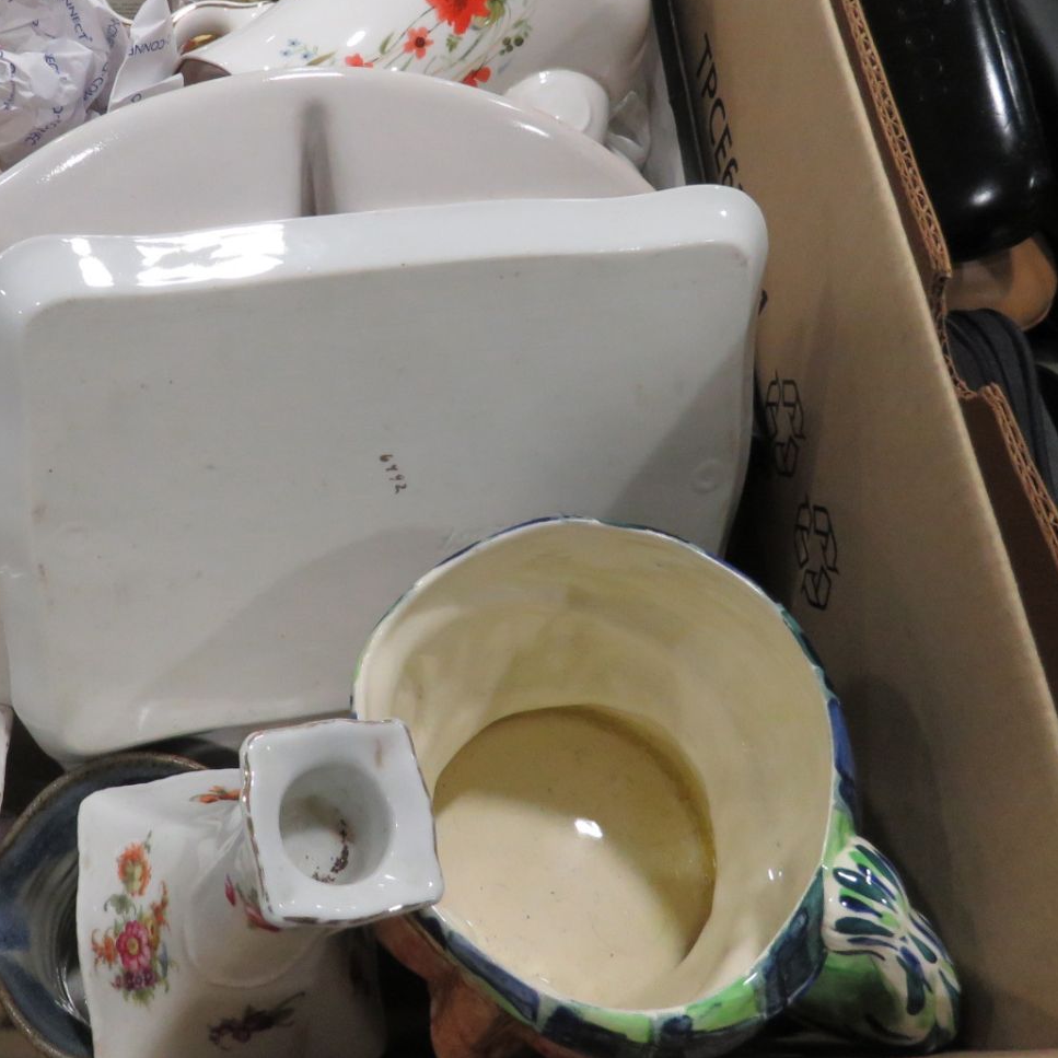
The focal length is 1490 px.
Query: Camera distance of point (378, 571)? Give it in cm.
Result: Somewhere near 39.3 cm.
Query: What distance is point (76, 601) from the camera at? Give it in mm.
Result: Looks like 372 mm.
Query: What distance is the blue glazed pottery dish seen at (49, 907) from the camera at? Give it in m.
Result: It's roughly 0.401 m from the lens.
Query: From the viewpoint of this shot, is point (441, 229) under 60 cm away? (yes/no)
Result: yes
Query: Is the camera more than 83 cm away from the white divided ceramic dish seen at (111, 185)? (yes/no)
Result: no
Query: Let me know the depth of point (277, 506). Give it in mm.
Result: Estimated at 374 mm.
